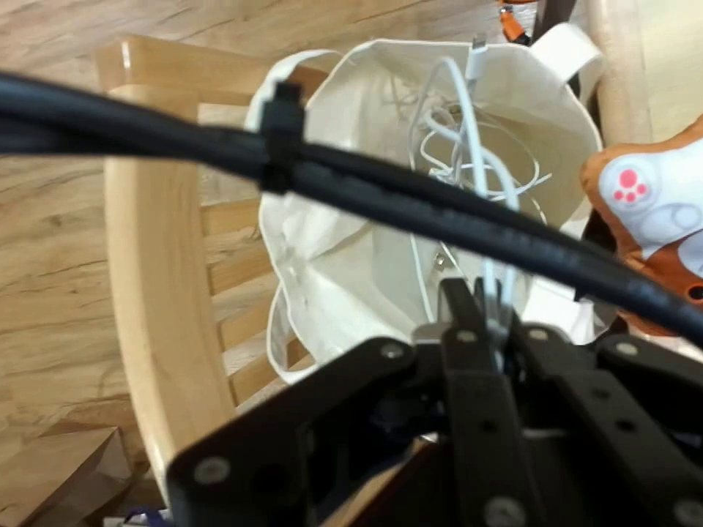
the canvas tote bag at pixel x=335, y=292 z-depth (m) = 0.50
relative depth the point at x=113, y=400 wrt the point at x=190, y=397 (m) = 1.24
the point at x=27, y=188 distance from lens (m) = 1.58
